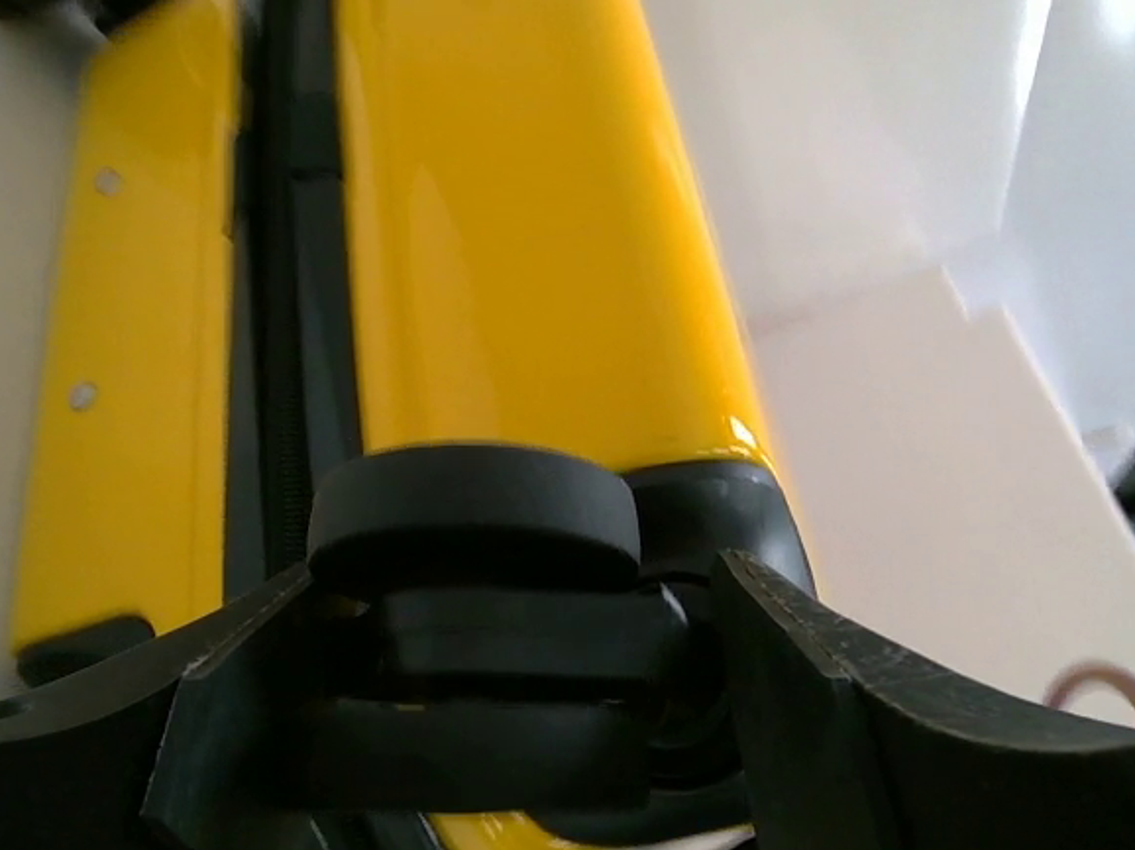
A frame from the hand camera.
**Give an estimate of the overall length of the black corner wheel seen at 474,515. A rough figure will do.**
5 centimeters

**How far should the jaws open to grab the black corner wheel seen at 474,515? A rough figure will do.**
2 centimeters

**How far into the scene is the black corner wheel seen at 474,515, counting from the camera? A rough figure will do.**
11 centimeters

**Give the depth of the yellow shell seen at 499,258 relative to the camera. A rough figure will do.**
23 centimeters

